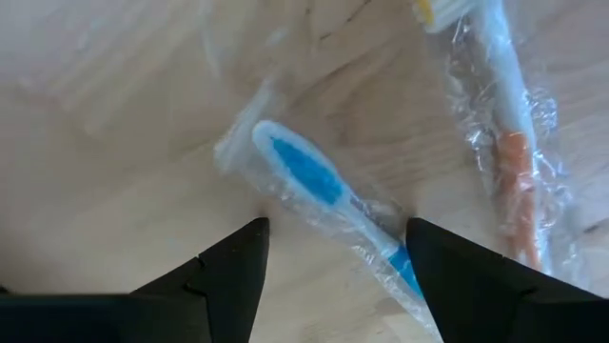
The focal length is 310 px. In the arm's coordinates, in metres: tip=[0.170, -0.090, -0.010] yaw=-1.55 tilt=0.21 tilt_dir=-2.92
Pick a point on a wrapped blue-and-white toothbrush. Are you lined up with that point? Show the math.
Wrapped blue-and-white toothbrush: at (309, 181)
Where the gripper would land: (334, 220)
Gap right in the picture ≈ -0.009 m
Gap up in the picture ≈ 0.017 m
Picture right, in the arm's axes = (cos(yaw), sin(yaw)) = (cos(-1.55), sin(-1.55)) = (0.021, -1.000)
Picture up, in the arm's axes = (-sin(yaw), cos(yaw)) = (1.000, 0.021)
Move = gap right × picture right + gap up × picture up = -0.009 × (0.021, -1.000) + 0.017 × (1.000, 0.021) = (0.017, 0.009) m
Goal = tip + move = (0.170, -0.090) + (0.017, 0.009) = (0.187, -0.081) m
Distance to move = √(0.017² + 0.009²) = 0.019 m
Lined up (within 0.02 m)? 0.019 < 0.02, so yes
